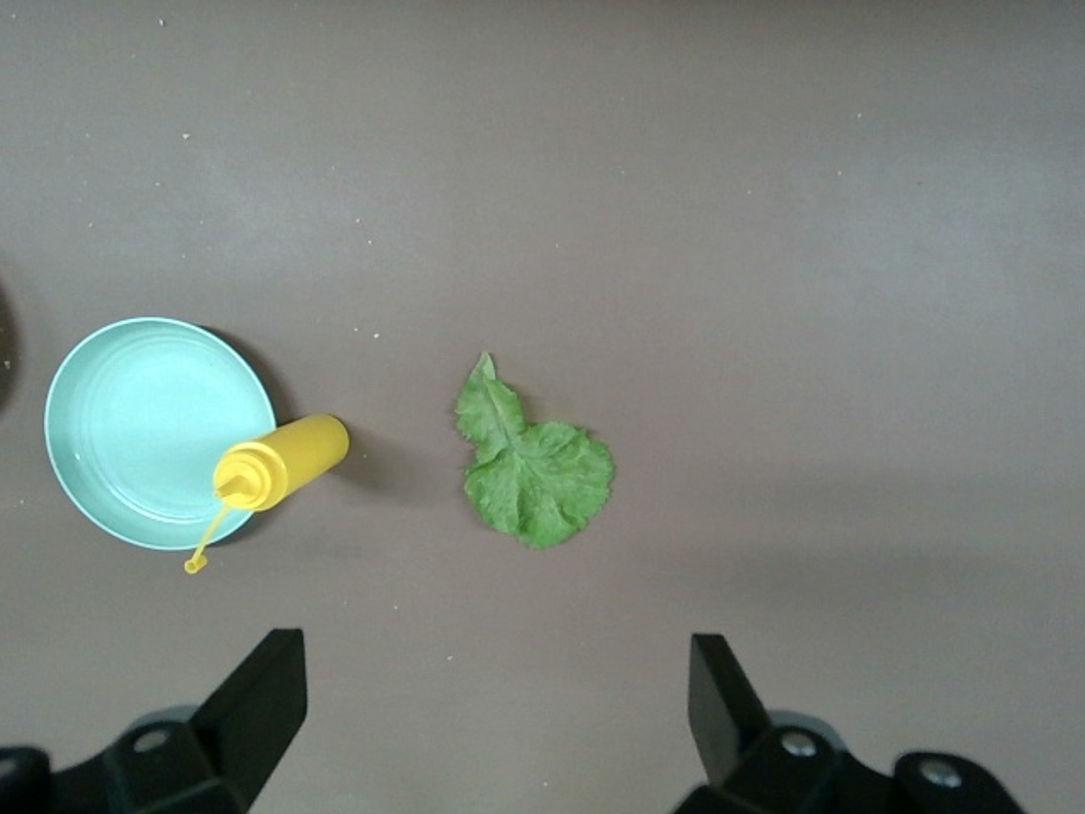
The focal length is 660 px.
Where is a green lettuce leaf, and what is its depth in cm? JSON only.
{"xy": [539, 479], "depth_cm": 55.5}
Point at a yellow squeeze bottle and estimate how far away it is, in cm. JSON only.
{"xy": [261, 470], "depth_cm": 41.7}
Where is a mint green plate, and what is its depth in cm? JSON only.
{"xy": [153, 397], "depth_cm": 56.3}
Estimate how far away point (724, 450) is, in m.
0.556
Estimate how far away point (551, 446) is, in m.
0.547
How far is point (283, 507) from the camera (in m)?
0.578
